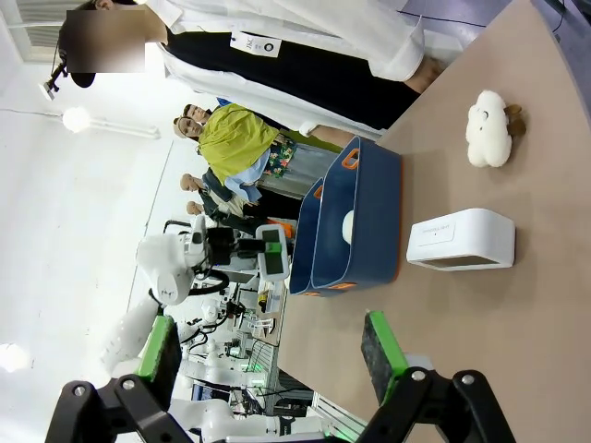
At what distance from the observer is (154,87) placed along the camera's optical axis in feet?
14.548

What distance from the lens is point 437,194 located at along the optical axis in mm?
479

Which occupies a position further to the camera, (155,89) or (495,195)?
(155,89)

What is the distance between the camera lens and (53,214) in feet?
13.962

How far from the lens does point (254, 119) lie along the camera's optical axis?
2148mm

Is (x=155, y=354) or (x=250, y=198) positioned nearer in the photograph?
(x=155, y=354)

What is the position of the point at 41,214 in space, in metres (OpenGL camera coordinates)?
(-3.979, 0.205, -4.161)

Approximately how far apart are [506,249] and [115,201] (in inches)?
213.94

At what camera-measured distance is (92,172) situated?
4692mm

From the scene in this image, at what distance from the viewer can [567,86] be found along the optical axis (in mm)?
247

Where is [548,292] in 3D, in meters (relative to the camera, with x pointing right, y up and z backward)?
(0.238, -0.061, -0.250)

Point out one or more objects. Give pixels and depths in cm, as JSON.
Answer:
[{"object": "white block", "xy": [462, 238], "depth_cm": 30.4}]

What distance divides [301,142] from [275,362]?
1.473 metres

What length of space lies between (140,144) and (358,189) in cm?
552.4

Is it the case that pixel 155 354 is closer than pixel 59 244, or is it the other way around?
pixel 155 354

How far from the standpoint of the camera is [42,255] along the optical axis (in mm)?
4044

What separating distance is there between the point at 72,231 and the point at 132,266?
3.694 feet

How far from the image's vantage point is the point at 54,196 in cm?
431.6
